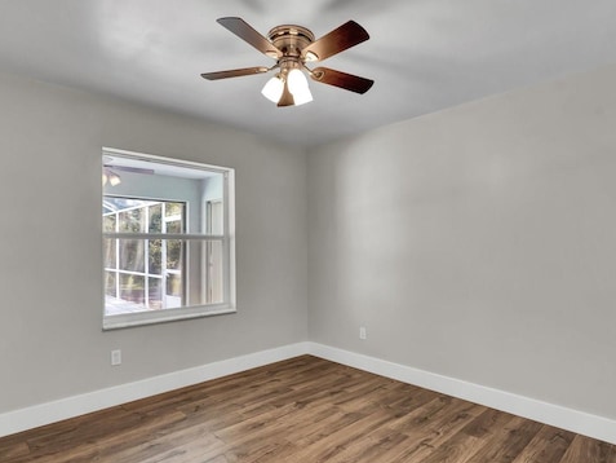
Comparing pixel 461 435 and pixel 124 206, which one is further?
pixel 124 206

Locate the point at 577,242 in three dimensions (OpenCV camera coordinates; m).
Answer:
(1.87, 0.08, 2.66)

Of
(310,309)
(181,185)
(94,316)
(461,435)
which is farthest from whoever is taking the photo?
(310,309)

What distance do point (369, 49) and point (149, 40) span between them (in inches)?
51.9

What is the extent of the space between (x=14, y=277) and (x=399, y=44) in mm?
3024

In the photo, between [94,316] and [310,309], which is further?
[310,309]

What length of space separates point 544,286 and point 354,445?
5.81ft

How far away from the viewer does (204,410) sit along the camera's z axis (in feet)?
10.1

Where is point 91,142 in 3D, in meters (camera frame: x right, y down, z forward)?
(-1.72, -0.70, 3.18)

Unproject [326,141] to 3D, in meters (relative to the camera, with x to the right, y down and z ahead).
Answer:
(0.21, -1.02, 4.49)

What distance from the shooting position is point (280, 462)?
2324 mm

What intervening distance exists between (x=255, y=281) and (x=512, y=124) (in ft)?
9.28

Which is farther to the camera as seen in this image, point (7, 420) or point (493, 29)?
point (7, 420)

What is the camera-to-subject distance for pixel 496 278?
3082mm

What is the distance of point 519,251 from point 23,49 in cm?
363

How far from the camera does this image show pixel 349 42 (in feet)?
6.23

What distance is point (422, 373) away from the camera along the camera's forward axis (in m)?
3.53

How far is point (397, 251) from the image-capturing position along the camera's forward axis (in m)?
3.79

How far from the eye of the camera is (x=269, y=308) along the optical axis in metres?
4.34

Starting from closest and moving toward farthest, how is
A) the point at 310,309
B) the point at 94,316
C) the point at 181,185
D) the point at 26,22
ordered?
the point at 26,22 < the point at 94,316 < the point at 181,185 < the point at 310,309

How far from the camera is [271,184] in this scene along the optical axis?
14.6ft

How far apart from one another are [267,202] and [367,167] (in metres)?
1.16

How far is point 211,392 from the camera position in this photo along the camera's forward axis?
345 cm
